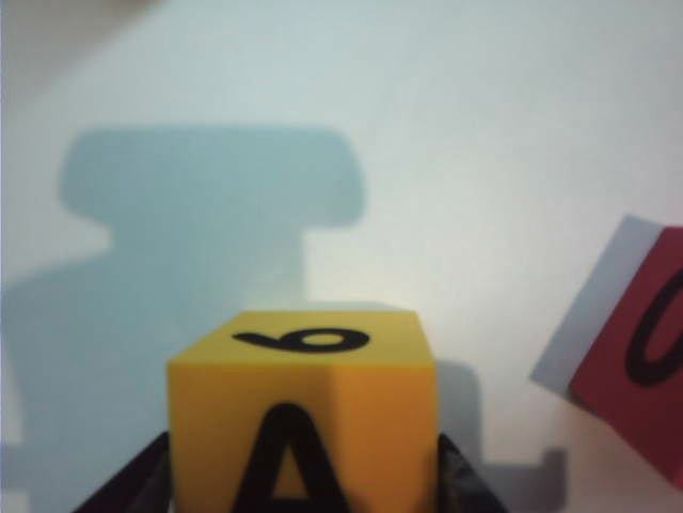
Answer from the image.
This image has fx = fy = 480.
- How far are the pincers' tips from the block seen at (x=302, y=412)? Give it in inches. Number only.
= 0.5
